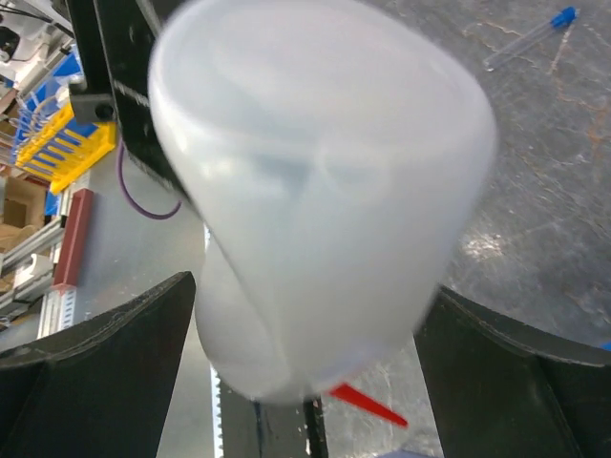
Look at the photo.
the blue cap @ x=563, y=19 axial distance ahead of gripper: 11.5 inches
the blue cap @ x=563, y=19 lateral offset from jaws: right: 9.7 inches
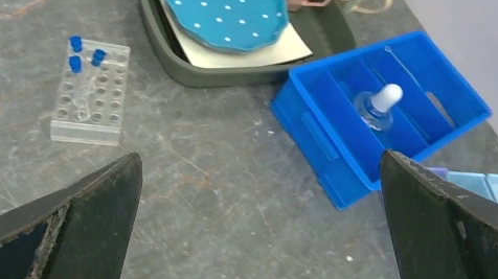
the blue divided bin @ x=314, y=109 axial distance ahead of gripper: 10.5 inches
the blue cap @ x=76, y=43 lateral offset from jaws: left: 8.3 inches
